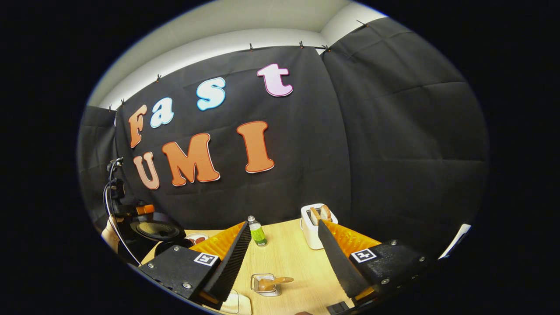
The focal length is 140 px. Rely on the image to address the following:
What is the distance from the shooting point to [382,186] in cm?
59.7

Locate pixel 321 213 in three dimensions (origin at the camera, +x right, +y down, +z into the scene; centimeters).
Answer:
(16.0, 23.4, 50.3)

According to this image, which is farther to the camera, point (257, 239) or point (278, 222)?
point (278, 222)

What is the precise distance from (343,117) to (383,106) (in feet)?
1.028

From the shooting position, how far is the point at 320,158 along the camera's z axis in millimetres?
803

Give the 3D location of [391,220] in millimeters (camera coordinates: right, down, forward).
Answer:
(601, 366, 518)

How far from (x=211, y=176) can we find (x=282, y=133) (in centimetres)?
50.5

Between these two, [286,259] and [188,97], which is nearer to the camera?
[286,259]

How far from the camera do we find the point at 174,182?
723 millimetres

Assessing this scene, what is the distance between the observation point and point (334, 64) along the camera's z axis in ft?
2.333

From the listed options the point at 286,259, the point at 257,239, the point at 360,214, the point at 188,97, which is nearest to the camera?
the point at 286,259

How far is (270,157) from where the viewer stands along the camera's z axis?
77.3 cm

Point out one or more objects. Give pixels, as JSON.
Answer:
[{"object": "table", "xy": [302, 271]}]

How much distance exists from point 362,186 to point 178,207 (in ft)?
4.087

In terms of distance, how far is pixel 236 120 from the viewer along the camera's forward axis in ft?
2.370

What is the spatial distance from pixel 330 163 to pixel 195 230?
42.61 inches

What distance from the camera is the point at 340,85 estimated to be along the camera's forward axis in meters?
0.742

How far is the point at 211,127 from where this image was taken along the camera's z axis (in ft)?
2.319
